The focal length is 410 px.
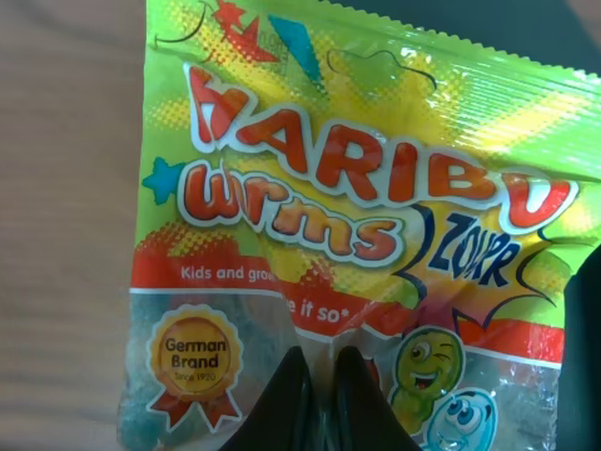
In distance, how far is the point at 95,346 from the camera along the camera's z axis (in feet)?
0.717

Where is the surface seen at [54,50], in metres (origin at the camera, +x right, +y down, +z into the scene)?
(-0.138, -0.098, 0.233)

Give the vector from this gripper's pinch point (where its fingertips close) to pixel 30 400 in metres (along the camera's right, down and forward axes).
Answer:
(-0.142, 0.056, 0.119)

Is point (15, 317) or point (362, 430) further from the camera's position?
point (15, 317)

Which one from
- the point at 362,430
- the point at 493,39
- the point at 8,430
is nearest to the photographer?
the point at 362,430

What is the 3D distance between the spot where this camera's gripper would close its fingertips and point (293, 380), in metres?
0.021

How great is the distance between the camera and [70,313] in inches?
8.64

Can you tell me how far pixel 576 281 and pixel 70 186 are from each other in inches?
11.69

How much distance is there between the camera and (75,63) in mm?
233

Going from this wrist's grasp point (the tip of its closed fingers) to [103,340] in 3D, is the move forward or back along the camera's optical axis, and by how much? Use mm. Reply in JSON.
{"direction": "forward", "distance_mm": 124}

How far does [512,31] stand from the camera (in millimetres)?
251

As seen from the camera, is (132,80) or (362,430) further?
(132,80)

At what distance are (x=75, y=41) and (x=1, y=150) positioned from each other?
0.073 meters

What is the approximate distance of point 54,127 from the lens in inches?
9.01

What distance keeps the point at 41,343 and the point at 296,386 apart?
199mm

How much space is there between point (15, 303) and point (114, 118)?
0.365 feet

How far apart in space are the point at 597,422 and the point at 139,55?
1.126 ft

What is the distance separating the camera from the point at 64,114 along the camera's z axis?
0.230 m

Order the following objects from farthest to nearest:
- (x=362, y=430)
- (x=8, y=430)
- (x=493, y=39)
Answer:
(x=493, y=39)
(x=8, y=430)
(x=362, y=430)

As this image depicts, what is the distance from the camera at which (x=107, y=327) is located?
0.220 m

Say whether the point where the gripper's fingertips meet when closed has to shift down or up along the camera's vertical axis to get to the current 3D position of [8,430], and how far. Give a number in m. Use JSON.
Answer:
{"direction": "down", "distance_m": 0.070}

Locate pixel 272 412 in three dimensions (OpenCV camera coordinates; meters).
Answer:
(-0.004, 0.029, 0.064)

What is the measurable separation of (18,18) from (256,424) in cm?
27.2

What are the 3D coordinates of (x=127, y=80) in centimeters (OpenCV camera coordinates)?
(-9.8, -8.2, 23.4)

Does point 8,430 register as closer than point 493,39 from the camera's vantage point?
Yes

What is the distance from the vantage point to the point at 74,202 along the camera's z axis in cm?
22.5

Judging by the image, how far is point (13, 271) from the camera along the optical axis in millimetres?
220
